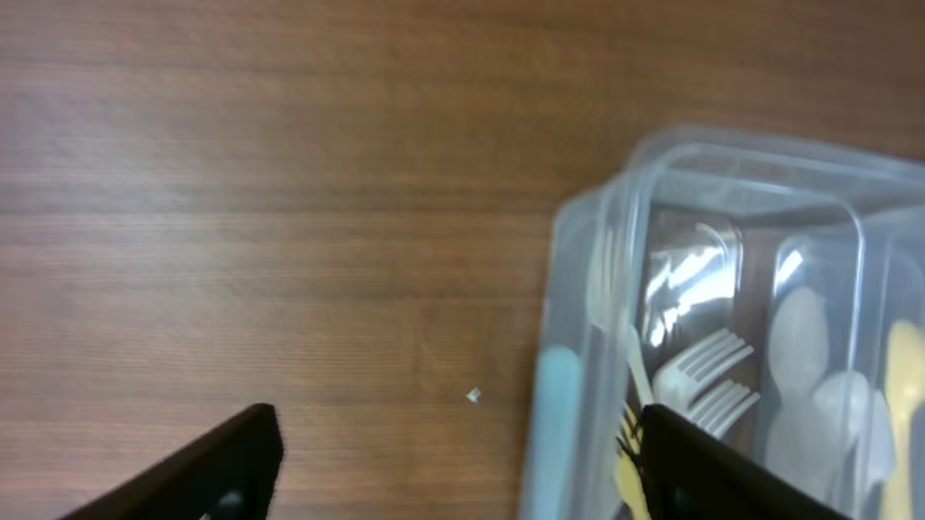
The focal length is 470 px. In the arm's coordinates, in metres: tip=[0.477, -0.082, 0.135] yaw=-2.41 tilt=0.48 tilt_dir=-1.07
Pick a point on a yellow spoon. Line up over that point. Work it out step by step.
Yellow spoon: at (904, 392)
Going straight down, the gripper lands at: (427, 330)
Gap right in the image: about 0.281 m
Gap up in the image: about -0.040 m
Image right, in the arm's axes = (cos(yaw), sin(yaw)) = (cos(-2.41), sin(-2.41)) = (-0.744, -0.668)
Image up, in the arm's axes = (-sin(yaw), cos(yaw)) = (0.668, -0.744)
Move = gap right * image right + gap up * image up = 0.281 * (-0.744, -0.668) + (-0.040) * (0.668, -0.744) = (-0.236, -0.158) m
Target = tip + move = (0.477, -0.082) + (-0.236, -0.158) = (0.241, -0.240) m
Distance to move = sqrt((-0.236)^2 + (-0.158)^2) = 0.284 m
Lined up already (within 0.02 m)? 0.284 >= 0.02, so no
